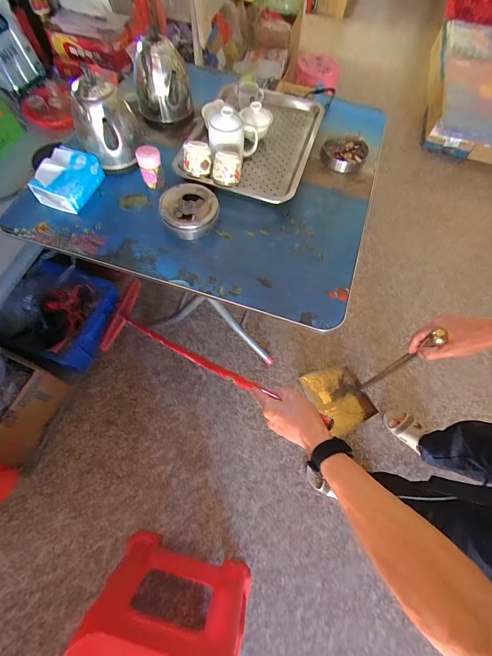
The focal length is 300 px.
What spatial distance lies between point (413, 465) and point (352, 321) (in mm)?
618

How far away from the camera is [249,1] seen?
194.0cm

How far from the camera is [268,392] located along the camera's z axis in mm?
566

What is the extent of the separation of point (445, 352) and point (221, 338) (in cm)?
91.5

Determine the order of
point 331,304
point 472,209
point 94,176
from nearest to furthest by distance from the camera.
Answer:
point 331,304 < point 94,176 < point 472,209

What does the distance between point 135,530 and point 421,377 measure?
1.23 meters

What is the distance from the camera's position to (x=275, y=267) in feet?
2.09

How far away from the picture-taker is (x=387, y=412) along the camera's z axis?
1217mm

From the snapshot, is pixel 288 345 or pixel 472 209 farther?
pixel 472 209

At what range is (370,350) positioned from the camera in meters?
1.33

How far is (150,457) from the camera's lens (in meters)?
1.11

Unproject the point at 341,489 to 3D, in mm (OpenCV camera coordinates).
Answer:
(121, 204, 380)

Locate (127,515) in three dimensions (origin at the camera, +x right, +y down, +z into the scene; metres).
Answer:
(-0.408, 0.646, 1.036)

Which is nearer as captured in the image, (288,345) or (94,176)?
(94,176)

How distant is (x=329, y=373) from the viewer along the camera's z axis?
50.35 inches

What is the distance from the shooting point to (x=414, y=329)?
1.29 metres

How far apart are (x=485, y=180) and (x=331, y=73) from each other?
117.2 cm

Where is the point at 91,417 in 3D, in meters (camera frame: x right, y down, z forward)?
(-0.598, 0.346, 1.160)

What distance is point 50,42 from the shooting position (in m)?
1.03

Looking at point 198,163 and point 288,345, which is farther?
point 288,345

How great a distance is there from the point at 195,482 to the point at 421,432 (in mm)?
858

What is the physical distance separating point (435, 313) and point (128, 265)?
134.6 centimetres

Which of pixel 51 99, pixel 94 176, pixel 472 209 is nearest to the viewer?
pixel 94 176
